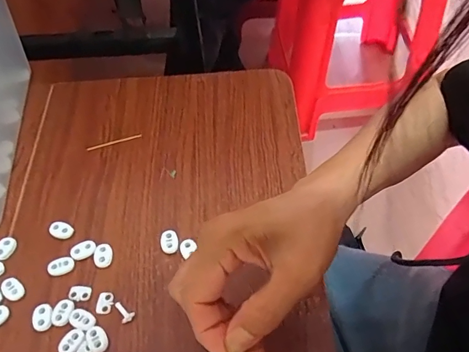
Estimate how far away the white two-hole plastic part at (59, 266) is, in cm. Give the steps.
Opposite edges: (47, 271), (75, 261)
Physical span ≈ 2.7 cm
Span in pixels = √((75 - 47)² + (271 - 261)²) = 30 px
Focal length ≈ 410 px
Distance = focal length × physical span / span in pixels = 410 × 2.7 / 30 = 36.9 cm
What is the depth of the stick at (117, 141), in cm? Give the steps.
Opposite edges: (86, 150), (142, 135)
Physical span ≈ 6.3 cm
Span in pixels = √((142 - 86)² + (150 - 135)²) = 58 px
Distance = focal length × physical span / span in pixels = 410 × 6.3 / 58 = 44.5 cm
